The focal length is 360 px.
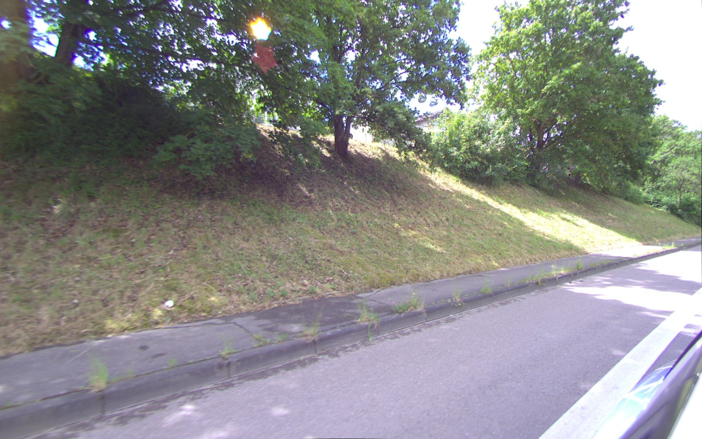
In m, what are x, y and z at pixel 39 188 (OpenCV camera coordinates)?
(-5.56, -0.47, 6.58)

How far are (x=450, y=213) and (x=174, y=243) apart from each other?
33.2 ft

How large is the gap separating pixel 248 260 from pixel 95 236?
241cm

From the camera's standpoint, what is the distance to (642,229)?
23.6 metres

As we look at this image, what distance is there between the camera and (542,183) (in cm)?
2442

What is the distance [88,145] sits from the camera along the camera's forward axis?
8.33 m

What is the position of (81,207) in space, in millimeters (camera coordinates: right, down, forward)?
(-4785, -127, 6553)

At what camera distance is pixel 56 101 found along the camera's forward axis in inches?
233

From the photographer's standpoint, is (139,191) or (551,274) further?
(551,274)

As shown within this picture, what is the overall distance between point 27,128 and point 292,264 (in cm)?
633

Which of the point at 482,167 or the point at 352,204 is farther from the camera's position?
the point at 482,167

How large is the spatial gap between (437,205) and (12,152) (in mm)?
12375

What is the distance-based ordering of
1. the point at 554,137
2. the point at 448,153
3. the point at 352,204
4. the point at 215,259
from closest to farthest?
the point at 215,259 → the point at 352,204 → the point at 448,153 → the point at 554,137

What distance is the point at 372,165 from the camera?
15.9 metres

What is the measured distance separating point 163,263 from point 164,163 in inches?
173

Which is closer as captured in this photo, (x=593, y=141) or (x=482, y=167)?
(x=482, y=167)

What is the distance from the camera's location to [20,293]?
13.9 feet

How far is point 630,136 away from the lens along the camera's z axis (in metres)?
25.1

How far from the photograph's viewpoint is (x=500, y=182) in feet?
72.3

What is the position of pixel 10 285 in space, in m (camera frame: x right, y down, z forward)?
(-4.01, 0.81, 4.34)

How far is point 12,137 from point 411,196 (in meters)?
11.5

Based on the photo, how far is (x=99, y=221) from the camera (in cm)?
633

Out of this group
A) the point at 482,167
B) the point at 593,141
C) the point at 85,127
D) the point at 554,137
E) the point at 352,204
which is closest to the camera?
the point at 85,127
